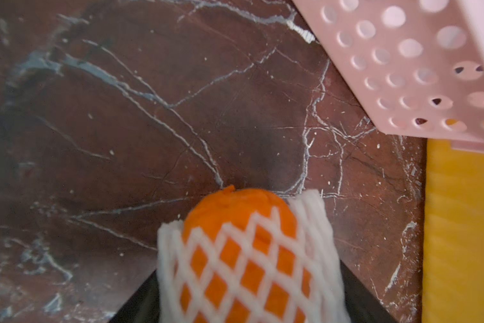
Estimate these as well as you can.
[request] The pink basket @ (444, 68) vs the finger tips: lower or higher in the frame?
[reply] Higher.
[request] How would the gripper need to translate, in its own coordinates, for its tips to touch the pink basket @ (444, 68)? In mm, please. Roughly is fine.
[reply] Right: 78 mm, up: 74 mm, forward: 27 mm.
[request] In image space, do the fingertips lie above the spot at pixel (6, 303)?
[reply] Yep.
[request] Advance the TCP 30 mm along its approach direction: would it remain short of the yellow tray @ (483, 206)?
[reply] Yep.
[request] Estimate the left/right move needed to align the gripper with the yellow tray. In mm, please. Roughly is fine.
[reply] Right: 147 mm.
